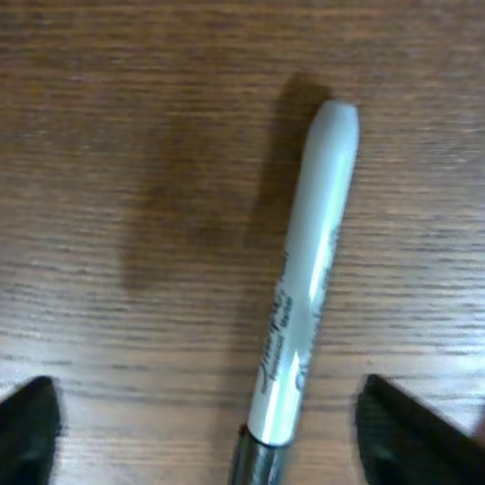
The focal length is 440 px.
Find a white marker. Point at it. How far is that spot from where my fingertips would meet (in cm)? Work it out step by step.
Where the fingertips would meet: pixel (211, 398), depth ≈ 9.5 cm
White marker: pixel (332, 136), depth ≈ 9.0 cm
Ahead = object depth - fingertip depth = 9.0 - 9.5 = -0.5 cm
Right of the fingertips ≈ 2.5 cm
Down from the fingertips ≈ -5.6 cm
Straight-line distance = √(ahead² + right² + down²) = √((-0.5)² + 2.5² + (-5.6)²) = 6.2 cm
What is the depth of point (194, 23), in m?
0.092
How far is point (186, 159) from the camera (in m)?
0.102
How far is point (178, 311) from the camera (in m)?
0.115
